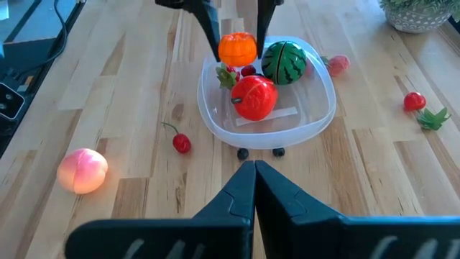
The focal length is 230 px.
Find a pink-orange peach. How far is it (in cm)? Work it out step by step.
Location: (83, 170)
Opposite edges: (61, 161), (103, 180)
Span in pixels = √((103 − 61)² + (180 − 161)²) = 46 px
Actual span ≈ 5.2 cm
Depth = focal length × actual span ÷ span in pixels = 230 × 5.2 ÷ 46 = 26.0 cm
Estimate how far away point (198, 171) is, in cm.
29.7
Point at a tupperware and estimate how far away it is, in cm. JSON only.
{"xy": [316, 119], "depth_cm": 32.9}
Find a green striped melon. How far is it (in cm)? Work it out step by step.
Location: (284, 62)
Opposite edges: (261, 63), (305, 63)
Span in pixels = 305 − 261 = 44 px
Actual span ≈ 6.3 cm
Depth = focal length × actual span ÷ span in pixels = 230 × 6.3 ÷ 44 = 32.9 cm
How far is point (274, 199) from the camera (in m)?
0.07
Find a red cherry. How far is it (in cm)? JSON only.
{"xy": [181, 142], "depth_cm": 30.5}
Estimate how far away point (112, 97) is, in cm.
37.8
